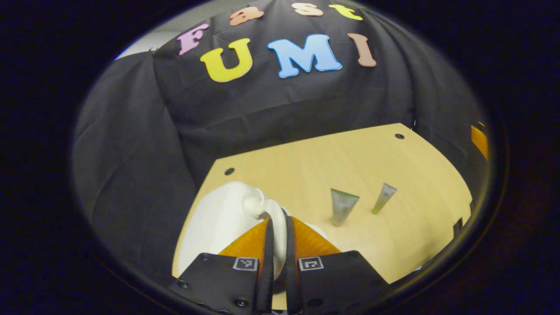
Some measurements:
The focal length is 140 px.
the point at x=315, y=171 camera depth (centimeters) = 55
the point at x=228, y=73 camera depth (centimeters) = 73
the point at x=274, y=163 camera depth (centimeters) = 68
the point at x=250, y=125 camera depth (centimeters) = 94
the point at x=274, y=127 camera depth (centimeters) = 93
